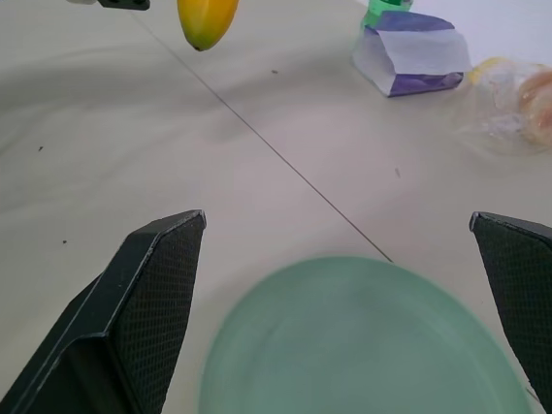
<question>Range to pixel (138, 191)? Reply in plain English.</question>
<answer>Measured from the camera, pixel (138, 191) is 32.5 cm away.</answer>
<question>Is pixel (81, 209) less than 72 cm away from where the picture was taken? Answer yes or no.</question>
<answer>Yes</answer>
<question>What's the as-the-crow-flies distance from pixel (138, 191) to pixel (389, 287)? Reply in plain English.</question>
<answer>The segment joining pixel (138, 191) and pixel (389, 287) has a length of 21.8 cm.</answer>
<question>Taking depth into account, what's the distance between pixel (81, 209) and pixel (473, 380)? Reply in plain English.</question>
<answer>Measured point to point, pixel (81, 209) and pixel (473, 380) are 31.1 cm apart.</answer>
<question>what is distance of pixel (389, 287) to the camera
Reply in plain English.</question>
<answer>The estimated depth of pixel (389, 287) from the camera is 28.3 cm.</answer>
